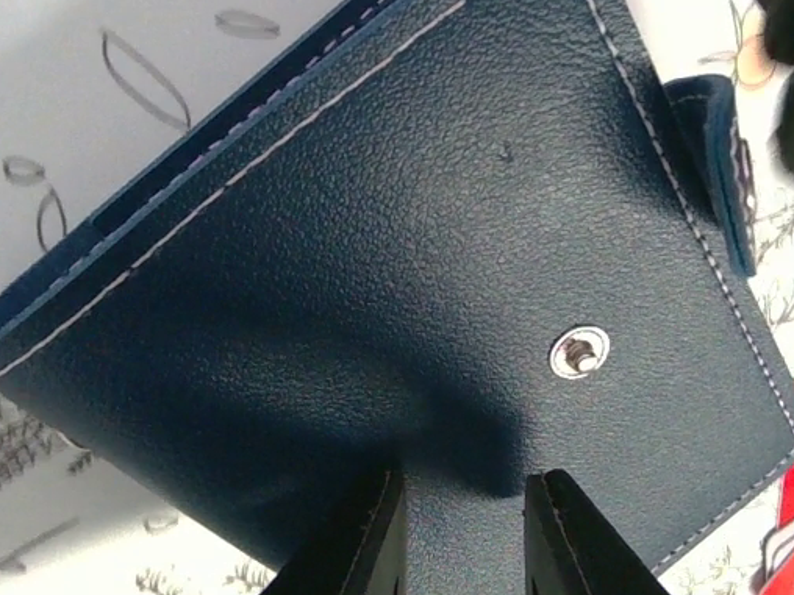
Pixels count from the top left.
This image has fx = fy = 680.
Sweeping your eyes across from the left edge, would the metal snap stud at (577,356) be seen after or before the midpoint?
After
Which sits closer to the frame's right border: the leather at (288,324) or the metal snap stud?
The metal snap stud
